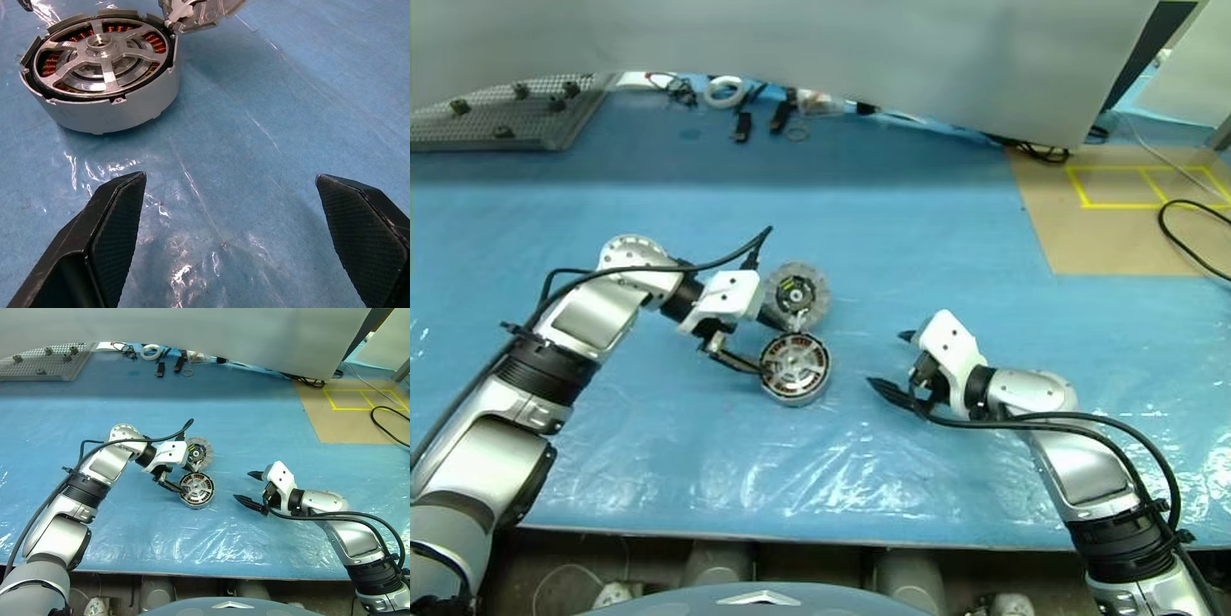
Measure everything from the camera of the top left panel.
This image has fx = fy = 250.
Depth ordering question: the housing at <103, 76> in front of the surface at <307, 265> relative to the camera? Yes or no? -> no
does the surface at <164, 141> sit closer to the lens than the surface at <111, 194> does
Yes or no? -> no
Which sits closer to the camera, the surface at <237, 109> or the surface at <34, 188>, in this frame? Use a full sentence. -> For the surface at <237, 109> versus the surface at <34, 188>, closer to the camera is the surface at <34, 188>.
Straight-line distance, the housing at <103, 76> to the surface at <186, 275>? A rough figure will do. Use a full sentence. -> The segment joining the housing at <103, 76> and the surface at <186, 275> has a length of 5 inches.
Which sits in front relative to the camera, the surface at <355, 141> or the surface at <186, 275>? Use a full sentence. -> Between the surface at <355, 141> and the surface at <186, 275>, the one closer to the camera is the surface at <186, 275>.
